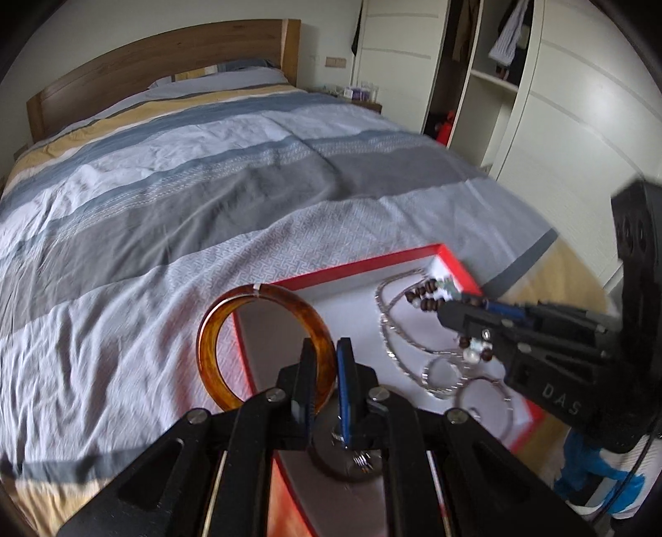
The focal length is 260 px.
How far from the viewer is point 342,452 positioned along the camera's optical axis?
0.143 metres

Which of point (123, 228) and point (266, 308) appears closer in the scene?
point (266, 308)

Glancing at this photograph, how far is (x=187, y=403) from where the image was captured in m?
0.149

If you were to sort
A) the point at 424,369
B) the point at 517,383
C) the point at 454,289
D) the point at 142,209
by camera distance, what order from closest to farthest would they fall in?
the point at 517,383 → the point at 454,289 → the point at 424,369 → the point at 142,209

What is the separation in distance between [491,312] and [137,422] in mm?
258

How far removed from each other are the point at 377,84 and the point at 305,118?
48.29 inches

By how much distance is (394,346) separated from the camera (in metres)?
0.205

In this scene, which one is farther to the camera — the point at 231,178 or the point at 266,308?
the point at 231,178

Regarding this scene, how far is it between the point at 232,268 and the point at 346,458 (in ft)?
0.630

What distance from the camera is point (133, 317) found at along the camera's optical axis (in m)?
0.191

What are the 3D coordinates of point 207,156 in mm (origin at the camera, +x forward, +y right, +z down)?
(413, -234, -216)

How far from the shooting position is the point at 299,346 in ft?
0.640

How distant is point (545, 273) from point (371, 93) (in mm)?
1738

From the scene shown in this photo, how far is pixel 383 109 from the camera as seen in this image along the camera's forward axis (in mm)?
1485

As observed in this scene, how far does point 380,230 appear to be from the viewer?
288 mm

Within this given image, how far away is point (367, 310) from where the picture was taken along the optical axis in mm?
224

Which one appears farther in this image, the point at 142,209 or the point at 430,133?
the point at 430,133

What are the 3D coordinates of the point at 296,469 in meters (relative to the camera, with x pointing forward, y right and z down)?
(0.131, -0.023, 0.134)

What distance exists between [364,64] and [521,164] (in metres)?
1.329

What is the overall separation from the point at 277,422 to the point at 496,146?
193.5cm

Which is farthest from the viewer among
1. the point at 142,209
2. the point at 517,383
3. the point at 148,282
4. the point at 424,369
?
the point at 142,209

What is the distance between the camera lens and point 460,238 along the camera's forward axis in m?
0.308

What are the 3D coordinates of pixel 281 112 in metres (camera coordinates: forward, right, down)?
(0.668, -0.149, -0.480)
